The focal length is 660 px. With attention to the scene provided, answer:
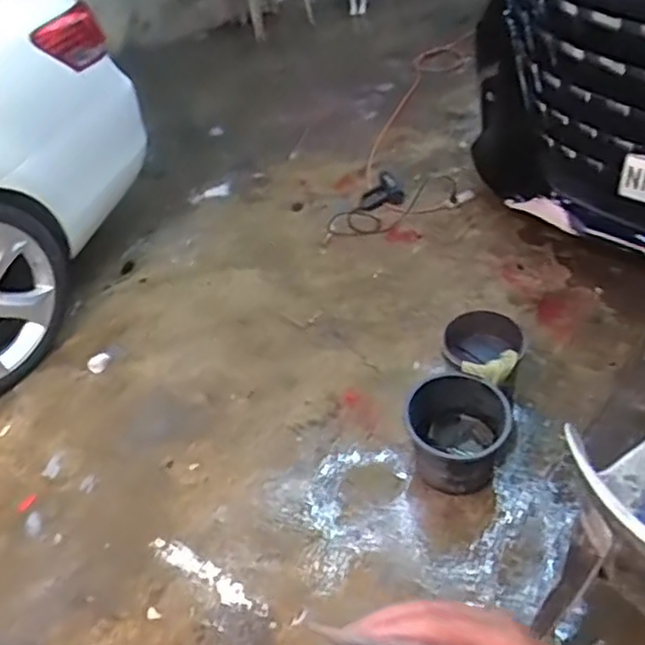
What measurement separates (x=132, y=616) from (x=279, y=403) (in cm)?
72.4

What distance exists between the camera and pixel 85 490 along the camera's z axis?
74.11 inches

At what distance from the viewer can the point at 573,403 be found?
1.822 metres

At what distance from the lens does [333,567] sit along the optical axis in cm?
167.3

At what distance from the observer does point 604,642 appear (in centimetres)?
147.2

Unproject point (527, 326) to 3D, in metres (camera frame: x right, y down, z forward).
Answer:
(0.634, 0.012, 2.032)

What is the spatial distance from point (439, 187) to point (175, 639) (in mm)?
1801

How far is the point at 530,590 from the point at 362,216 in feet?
4.984

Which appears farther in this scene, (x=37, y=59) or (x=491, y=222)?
(x=491, y=222)

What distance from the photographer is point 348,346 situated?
2174 millimetres

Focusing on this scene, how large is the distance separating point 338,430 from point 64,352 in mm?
1056

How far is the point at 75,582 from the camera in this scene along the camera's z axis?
1.747 meters

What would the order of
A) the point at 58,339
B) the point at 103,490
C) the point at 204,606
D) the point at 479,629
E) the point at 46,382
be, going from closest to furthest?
the point at 479,629 < the point at 204,606 < the point at 103,490 < the point at 46,382 < the point at 58,339

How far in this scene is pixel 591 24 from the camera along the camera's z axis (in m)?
1.627

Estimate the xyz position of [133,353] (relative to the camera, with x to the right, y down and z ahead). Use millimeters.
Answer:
(-684, 112, 2381)

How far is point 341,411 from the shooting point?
2012 millimetres

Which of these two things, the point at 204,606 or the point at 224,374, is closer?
the point at 204,606

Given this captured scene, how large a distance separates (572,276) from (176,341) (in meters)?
1.351

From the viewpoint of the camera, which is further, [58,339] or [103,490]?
[58,339]

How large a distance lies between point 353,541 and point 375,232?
1278 mm

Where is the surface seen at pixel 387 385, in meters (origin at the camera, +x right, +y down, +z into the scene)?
(0.189, 0.184, 1.917)

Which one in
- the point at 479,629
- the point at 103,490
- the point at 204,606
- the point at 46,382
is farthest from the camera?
the point at 46,382

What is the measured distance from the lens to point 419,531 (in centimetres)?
171.4
